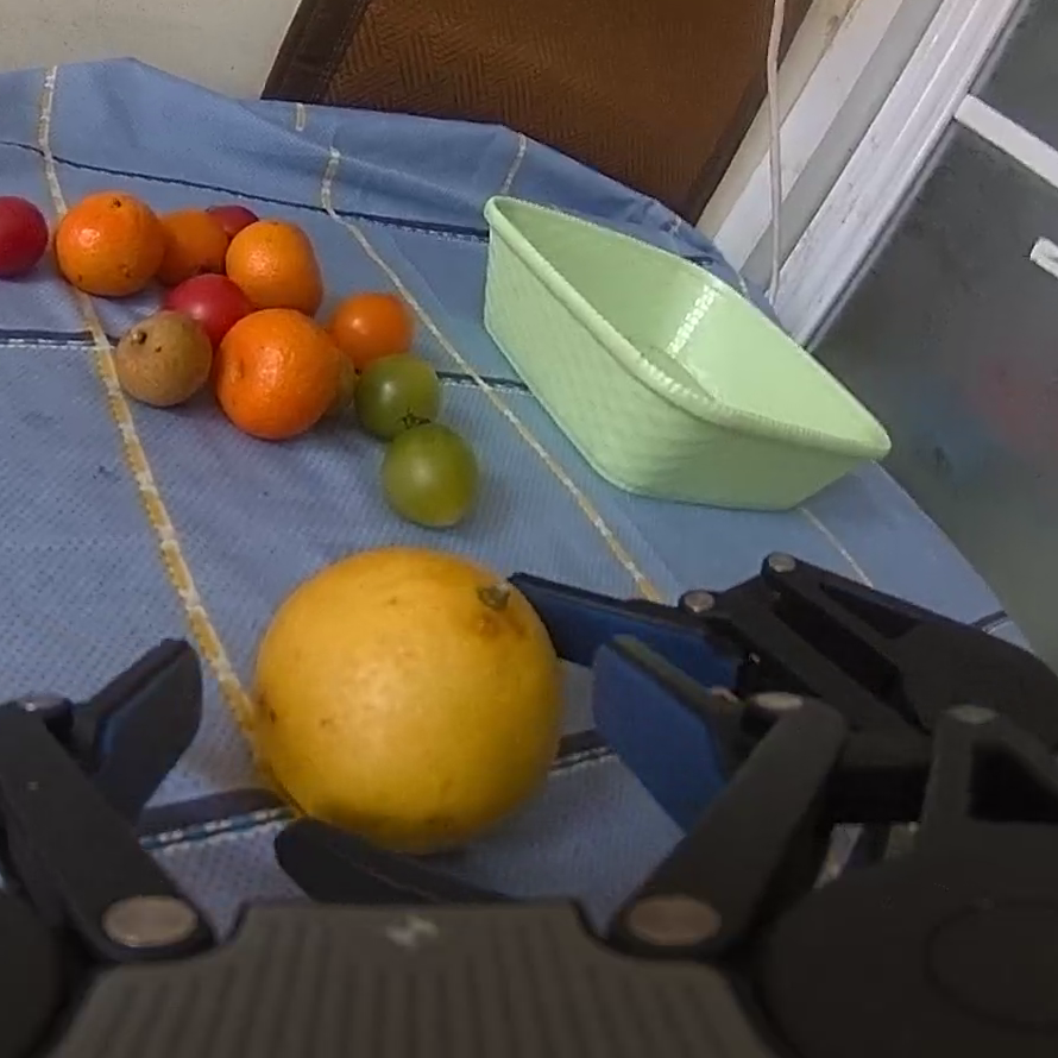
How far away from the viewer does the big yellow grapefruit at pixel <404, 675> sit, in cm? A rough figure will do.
14 cm.

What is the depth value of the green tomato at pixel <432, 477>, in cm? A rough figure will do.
25 cm.

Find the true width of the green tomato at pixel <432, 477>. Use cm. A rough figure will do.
3 cm.

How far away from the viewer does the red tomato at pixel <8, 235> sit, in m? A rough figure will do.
0.26 m.

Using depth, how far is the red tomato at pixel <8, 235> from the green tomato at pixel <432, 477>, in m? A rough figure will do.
0.16 m.

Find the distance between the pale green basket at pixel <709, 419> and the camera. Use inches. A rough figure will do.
11 in.

